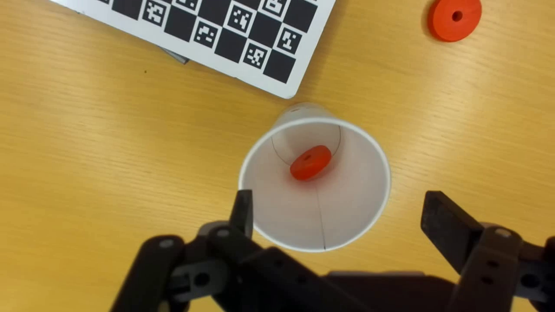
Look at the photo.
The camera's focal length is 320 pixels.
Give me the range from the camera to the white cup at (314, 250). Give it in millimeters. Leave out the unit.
197
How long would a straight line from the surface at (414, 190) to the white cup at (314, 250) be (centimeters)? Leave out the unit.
15.5
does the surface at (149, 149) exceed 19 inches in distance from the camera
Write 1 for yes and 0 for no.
0
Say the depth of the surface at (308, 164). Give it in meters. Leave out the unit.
0.270
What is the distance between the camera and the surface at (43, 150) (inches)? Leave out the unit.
11.8
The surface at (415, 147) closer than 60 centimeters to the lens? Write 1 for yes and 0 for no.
1
